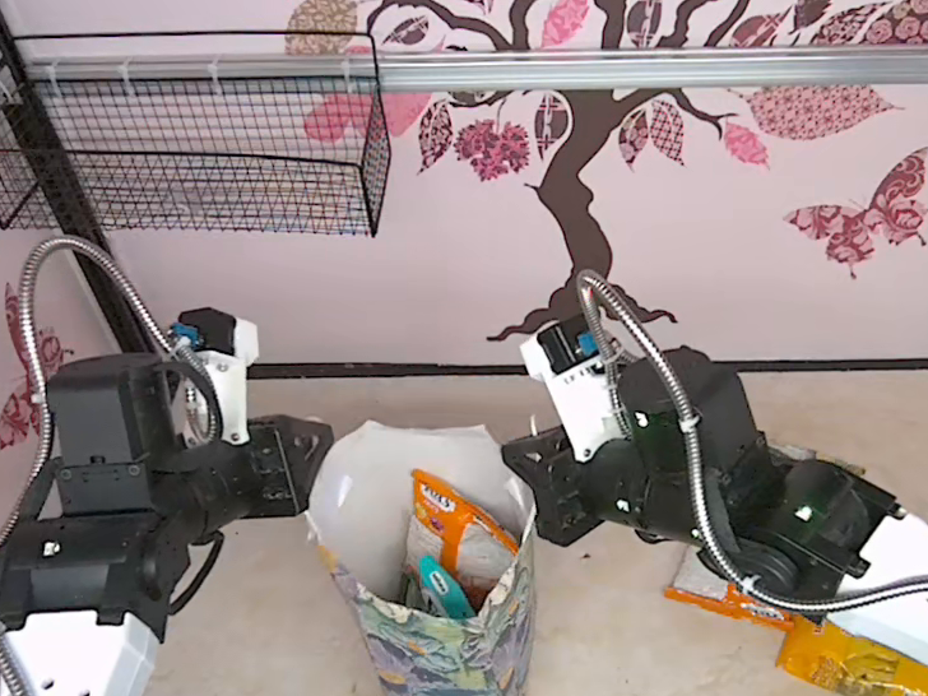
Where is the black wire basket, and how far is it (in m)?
(265, 161), 0.819 m
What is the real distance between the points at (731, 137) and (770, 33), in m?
0.121
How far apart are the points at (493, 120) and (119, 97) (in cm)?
38.2
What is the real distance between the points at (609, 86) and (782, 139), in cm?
20.8
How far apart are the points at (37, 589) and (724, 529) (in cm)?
36.8
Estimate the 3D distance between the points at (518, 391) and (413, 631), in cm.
54.6
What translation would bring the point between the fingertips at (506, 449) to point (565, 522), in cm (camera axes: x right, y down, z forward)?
4.4, 4.9, -8.5
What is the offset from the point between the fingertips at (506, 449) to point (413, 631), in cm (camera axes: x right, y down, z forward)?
-7.2, 14.1, 0.4
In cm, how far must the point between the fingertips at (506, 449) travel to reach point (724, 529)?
22.5
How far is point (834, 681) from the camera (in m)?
0.919
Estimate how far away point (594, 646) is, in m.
0.974
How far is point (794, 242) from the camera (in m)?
1.152
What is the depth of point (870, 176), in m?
1.086
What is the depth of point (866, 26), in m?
0.937
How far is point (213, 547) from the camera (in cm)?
62.4
